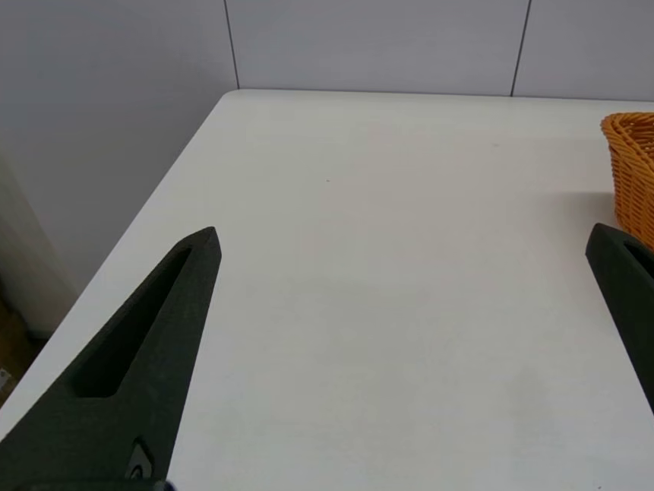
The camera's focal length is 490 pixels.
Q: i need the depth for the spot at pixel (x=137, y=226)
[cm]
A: 46.9
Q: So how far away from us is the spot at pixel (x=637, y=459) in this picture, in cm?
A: 27.0
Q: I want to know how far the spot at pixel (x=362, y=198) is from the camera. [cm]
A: 49.8
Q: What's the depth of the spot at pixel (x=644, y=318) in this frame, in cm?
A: 9.0
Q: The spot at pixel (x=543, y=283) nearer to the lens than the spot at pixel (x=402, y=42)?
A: yes
